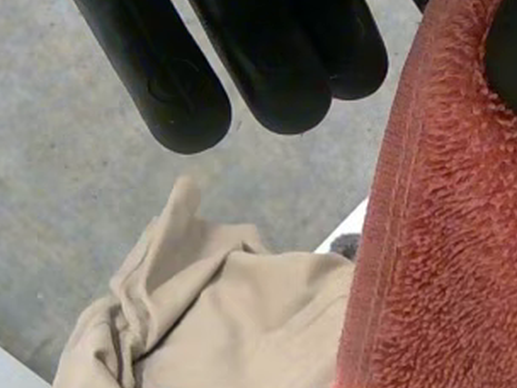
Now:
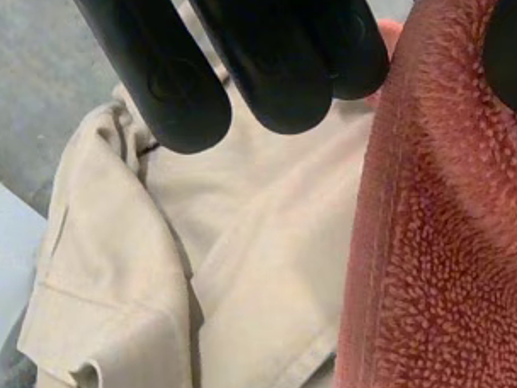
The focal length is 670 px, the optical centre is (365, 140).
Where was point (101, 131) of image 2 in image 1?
[98, 354]
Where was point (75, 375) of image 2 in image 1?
out of view
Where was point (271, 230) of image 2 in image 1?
out of view
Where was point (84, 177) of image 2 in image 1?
out of view
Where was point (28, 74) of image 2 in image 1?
[28, 236]
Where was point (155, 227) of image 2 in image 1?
out of view
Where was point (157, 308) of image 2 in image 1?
out of view
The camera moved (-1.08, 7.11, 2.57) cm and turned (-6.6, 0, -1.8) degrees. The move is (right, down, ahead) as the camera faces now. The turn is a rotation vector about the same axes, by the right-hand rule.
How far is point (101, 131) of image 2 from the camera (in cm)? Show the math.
Same point in image 1: (98, 354)
Lens distortion: small
Without the rotation = (98, 354) rotated by (6.6, 0, 1.8) degrees = (100, 263)
Shift in y = 263 - 131 = 132 px
Pixels from centre = 263 - 140 = 123 px
Depth = (focal length * move down - pixels from centre * move ahead) / shift = (670 * 7.11 - 123 * 2.57) / 132 = (4763.7 - 316.11) / 132 = 4447.59 / 132 = 33.7 cm
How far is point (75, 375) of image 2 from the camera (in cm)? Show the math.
Same point in image 1: out of view, so can't triangulate
Estimated depth ~ 22.6 cm
